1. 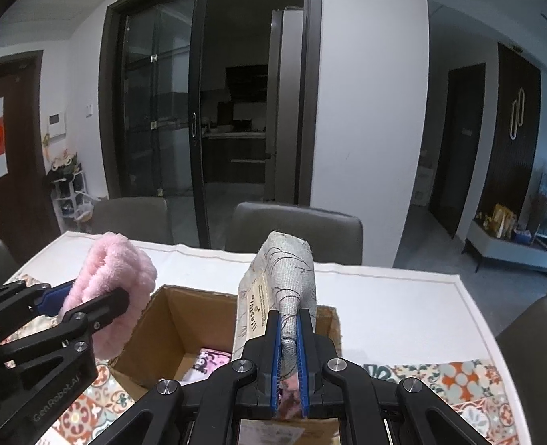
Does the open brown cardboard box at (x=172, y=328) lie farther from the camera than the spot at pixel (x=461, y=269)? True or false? false
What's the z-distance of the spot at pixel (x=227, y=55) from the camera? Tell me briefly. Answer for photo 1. Estimated at 9.6 feet.
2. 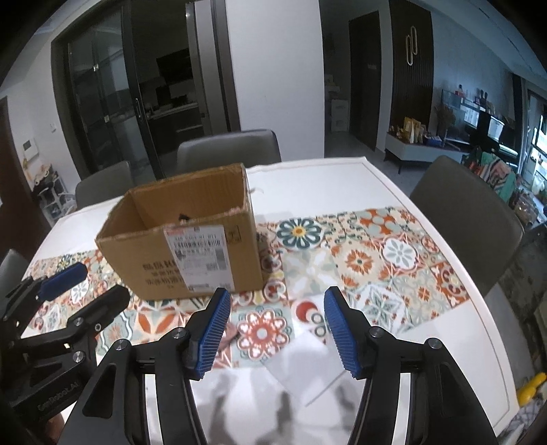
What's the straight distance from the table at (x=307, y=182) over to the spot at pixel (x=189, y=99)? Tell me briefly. I get 11.3 feet.
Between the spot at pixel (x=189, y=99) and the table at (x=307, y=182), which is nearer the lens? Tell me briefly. The table at (x=307, y=182) is closest.
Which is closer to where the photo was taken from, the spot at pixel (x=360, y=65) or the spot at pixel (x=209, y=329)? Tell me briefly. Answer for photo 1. The spot at pixel (x=209, y=329) is nearer.
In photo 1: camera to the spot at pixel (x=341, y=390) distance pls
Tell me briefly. It's about 0.2 feet away.
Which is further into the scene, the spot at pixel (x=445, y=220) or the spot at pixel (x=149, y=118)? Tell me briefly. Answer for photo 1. the spot at pixel (x=445, y=220)
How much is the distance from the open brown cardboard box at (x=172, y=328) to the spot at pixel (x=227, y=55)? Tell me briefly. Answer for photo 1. Roughly 12.1 feet.
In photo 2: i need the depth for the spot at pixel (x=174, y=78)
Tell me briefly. Looks like 8.1 feet.
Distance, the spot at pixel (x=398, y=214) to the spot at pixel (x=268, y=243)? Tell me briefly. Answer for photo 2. approx 1.0 feet
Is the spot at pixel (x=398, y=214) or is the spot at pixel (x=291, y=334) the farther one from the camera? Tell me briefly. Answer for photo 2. The spot at pixel (x=398, y=214) is farther.
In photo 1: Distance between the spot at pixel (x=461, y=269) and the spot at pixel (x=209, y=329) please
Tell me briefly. 7.6 feet or so.
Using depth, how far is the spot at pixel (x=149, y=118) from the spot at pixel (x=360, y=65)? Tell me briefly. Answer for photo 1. It comes to 4.5 feet.
